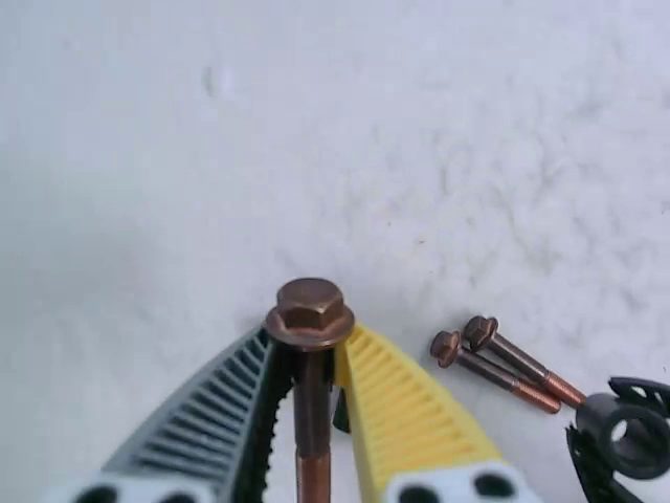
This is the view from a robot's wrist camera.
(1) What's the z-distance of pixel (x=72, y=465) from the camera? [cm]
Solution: Pixel (x=72, y=465) sits about 27.2 centimetres away.
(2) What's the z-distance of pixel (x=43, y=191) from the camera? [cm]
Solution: Close to 27.5 centimetres.
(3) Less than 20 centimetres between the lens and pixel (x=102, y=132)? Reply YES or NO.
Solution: NO
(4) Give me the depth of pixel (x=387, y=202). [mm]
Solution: The depth is 257 millimetres.
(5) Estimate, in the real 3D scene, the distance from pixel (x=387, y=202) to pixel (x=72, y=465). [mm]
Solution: My estimate is 235 millimetres.
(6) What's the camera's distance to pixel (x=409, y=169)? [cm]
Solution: It's roughly 25.7 centimetres from the lens.
